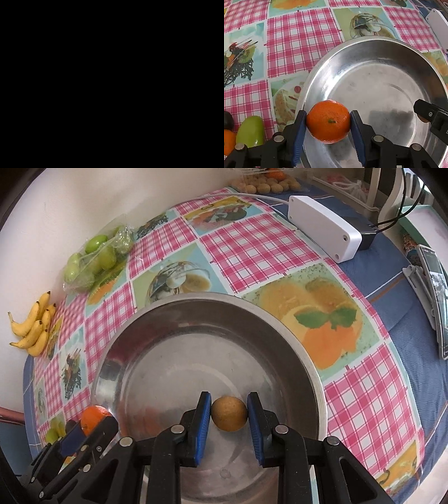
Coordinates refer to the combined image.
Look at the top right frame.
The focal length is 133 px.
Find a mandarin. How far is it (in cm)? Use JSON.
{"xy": [328, 121], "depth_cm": 10.1}
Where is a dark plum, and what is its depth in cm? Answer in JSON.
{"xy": [224, 120], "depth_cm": 13.0}
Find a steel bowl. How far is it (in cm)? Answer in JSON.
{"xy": [370, 53], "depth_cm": 18.0}
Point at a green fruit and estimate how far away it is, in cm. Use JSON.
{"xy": [250, 131], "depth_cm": 12.1}
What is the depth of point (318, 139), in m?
0.107
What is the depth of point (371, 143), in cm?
7.5
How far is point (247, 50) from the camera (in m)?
0.189
